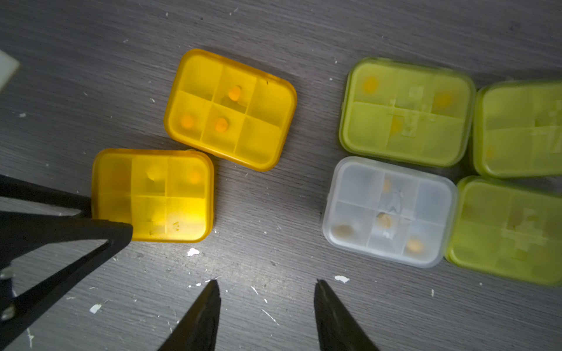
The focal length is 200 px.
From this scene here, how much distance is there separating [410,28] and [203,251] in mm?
253

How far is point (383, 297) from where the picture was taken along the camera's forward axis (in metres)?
0.174

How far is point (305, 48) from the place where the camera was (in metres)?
0.169

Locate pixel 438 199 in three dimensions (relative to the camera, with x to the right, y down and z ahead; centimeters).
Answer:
(12.4, 1.6, 14.7)

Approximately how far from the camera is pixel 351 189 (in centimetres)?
15.6

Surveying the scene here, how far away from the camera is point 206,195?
0.496ft

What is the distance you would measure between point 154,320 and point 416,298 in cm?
23.7

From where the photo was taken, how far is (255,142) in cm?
15.3

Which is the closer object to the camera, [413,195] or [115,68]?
[413,195]

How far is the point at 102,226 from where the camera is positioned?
12.3 cm

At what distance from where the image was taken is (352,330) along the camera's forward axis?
66mm

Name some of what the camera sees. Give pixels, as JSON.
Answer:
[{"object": "clear pillbox", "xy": [389, 211]}]

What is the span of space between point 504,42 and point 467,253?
0.165m

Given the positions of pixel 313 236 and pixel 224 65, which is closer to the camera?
pixel 224 65

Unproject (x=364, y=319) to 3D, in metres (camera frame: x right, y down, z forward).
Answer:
(0.032, 0.046, 0.069)

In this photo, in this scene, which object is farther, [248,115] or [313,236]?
[313,236]

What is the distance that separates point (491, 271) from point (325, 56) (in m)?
0.203

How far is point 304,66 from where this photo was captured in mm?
170
